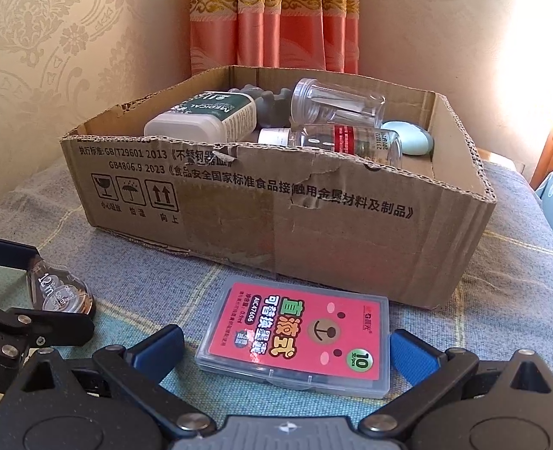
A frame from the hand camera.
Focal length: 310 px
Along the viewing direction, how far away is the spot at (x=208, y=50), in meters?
Estimated at 0.495 meters.
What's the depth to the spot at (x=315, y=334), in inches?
I'd say 5.5 inches.
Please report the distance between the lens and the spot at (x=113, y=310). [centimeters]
It's about 16.2 centimeters away.
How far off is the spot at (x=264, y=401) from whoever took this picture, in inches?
It's about 4.9 inches away.
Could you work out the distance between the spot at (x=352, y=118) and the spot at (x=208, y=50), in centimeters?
About 33.1 centimeters.
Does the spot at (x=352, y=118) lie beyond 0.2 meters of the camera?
Yes.
